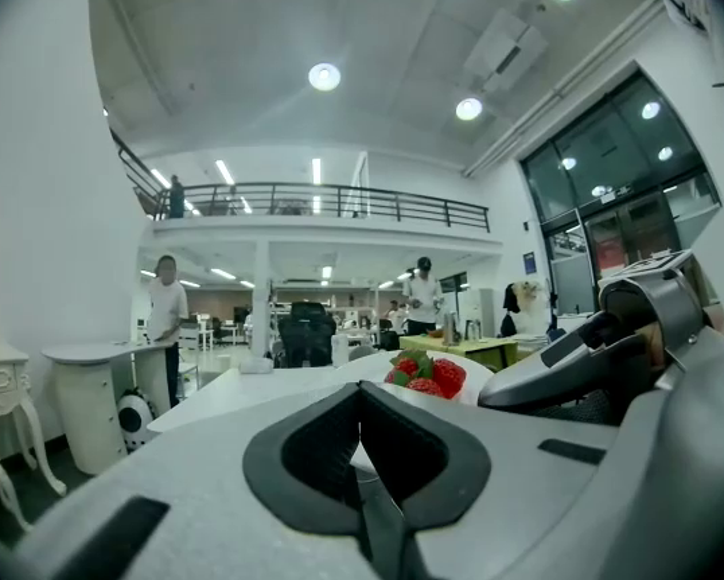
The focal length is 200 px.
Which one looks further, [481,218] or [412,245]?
[481,218]

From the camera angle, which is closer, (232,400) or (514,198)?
(232,400)

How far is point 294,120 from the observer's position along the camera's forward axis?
3.735 metres

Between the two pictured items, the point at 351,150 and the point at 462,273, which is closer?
the point at 351,150

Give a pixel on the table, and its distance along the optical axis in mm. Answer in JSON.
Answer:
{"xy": [252, 390], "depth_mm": 675}

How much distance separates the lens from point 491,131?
161.23 inches

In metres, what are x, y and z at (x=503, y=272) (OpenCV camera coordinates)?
(3.603, -0.420, 4.610)

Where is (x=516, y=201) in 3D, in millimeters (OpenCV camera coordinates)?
(3734, -2100, 4028)

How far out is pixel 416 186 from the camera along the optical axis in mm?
4639

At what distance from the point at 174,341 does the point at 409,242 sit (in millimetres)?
4016

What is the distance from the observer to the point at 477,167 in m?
4.644

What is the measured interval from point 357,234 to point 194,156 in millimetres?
5685

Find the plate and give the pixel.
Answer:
[471, 370]

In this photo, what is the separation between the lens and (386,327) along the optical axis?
3986mm

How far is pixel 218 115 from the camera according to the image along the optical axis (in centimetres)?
318.1

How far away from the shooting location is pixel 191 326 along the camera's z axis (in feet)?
16.802

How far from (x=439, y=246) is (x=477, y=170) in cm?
287.6

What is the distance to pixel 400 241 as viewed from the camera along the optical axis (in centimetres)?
397.9

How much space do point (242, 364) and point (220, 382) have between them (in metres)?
0.170
